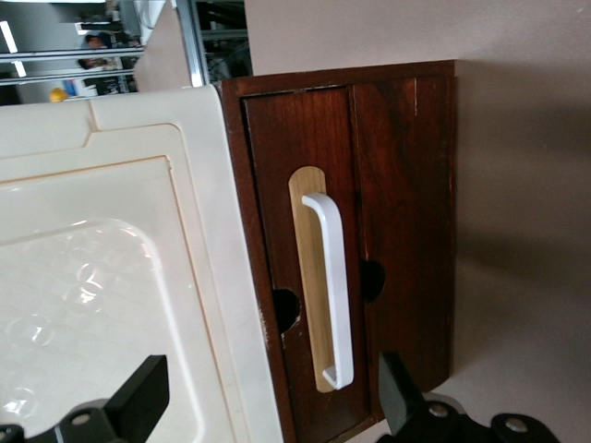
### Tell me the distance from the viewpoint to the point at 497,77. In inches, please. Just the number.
10.7

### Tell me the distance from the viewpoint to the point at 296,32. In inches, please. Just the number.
20.2

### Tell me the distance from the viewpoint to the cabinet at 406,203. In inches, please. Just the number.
12.1

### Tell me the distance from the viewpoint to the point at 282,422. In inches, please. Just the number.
12.5

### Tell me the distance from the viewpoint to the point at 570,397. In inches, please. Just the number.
11.4

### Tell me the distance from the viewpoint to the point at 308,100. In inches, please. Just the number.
9.7

